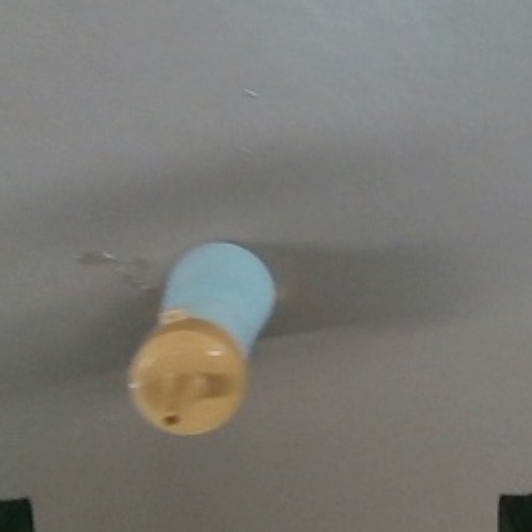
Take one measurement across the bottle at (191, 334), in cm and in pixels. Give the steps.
Real size ≈ 4.7 cm
Endpoints: (158, 320), (246, 357)
Size in pixels = √((246 − 158)² + (357 − 320)²) = 95 px
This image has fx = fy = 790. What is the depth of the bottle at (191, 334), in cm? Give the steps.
Distance from the camera = focal length × real size ÷ size in pixels = 790 × 4.7 ÷ 95 = 39.1 cm
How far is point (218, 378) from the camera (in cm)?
37.9
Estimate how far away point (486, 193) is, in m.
0.520
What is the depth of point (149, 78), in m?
0.501
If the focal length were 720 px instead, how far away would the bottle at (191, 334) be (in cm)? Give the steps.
Distance from the camera = focal length × real size ÷ size in pixels = 720 × 4.7 ÷ 95 = 35.6 cm
